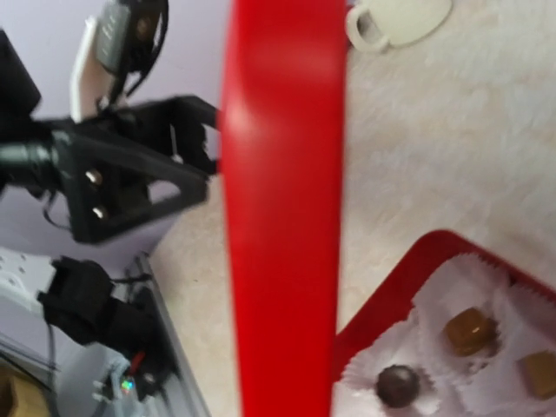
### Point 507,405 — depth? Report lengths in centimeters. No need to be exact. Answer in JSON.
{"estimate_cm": 21}

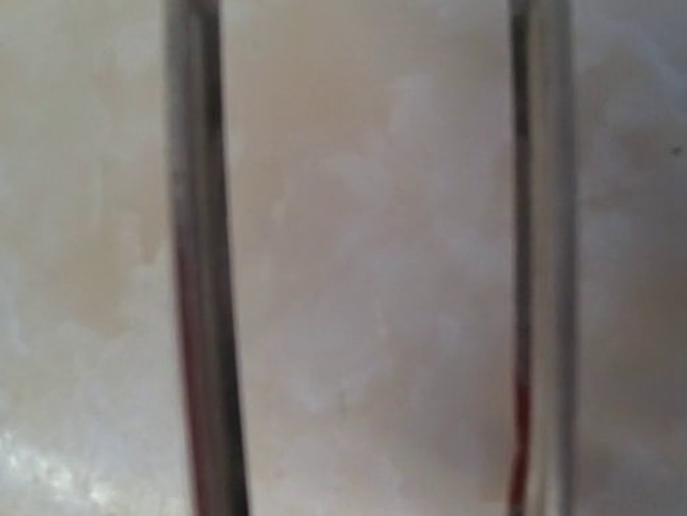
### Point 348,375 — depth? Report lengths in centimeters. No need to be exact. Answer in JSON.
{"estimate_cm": 13}

